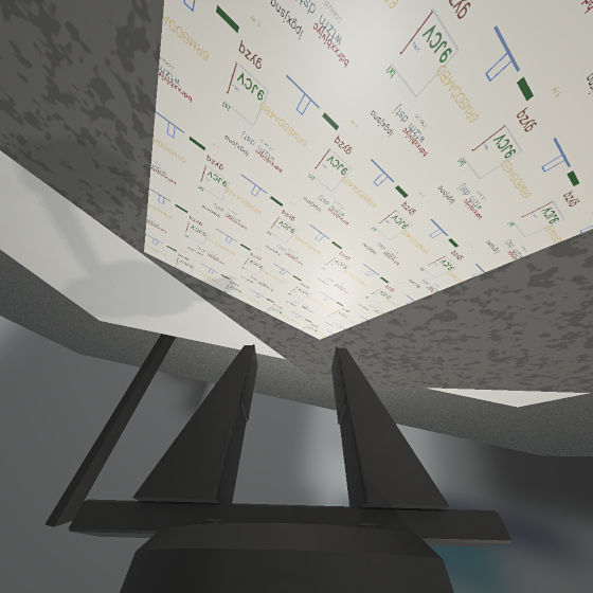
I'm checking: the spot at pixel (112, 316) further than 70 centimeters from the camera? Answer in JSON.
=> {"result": false}
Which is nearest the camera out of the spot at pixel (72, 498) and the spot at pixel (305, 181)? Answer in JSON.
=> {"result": "spot at pixel (305, 181)"}
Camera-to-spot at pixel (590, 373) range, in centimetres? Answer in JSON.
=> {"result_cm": 22.3}
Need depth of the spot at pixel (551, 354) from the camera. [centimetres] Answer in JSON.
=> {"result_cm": 21.0}
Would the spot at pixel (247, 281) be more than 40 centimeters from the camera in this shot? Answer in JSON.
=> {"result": false}
